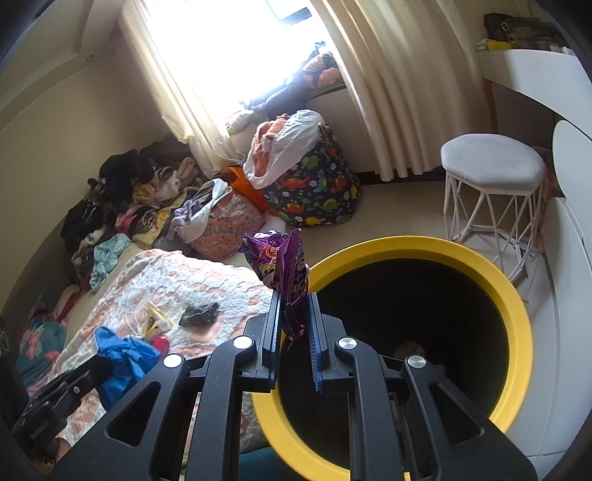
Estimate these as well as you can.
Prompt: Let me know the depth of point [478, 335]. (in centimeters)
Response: 17.4 cm

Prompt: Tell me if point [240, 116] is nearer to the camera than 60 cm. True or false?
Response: false

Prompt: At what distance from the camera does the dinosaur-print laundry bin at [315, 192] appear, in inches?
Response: 43.4 in

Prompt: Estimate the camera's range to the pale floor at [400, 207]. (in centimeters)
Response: 110.5 cm

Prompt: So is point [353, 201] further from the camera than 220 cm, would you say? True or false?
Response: false

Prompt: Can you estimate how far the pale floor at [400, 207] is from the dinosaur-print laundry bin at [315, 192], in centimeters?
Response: 46.2 cm

